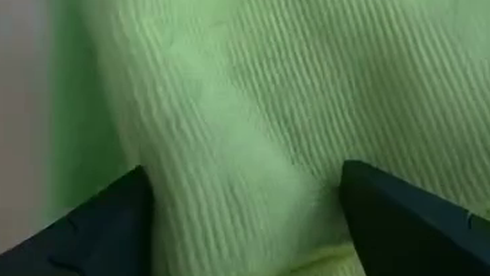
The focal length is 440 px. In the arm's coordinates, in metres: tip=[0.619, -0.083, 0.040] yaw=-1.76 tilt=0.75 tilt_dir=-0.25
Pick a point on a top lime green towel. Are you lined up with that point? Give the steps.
Top lime green towel: at (253, 134)
Going straight down, the gripper lands at: (267, 178)
Offset right in the picture ≈ -0.004 m
Offset up in the picture ≈ 0.010 m
Picture right, in the arm's axes = (cos(yaw), sin(yaw)) = (cos(-1.76), sin(-1.76)) = (-0.188, -0.982)
Picture up, in the arm's axes = (-sin(yaw), cos(yaw)) = (0.982, -0.188)
Move = offset right × picture right + offset up × picture up = -0.004 × (-0.188, -0.982) + 0.010 × (0.982, -0.188) = (0.011, 0.002) m
Target = tip + move = (0.619, -0.083) + (0.011, 0.002) = (0.630, -0.081) m
Distance to move = √(0.011² + 0.002²) = 0.011 m
Lined up (within 0.02 m)? 0.011 < 0.02, so yes
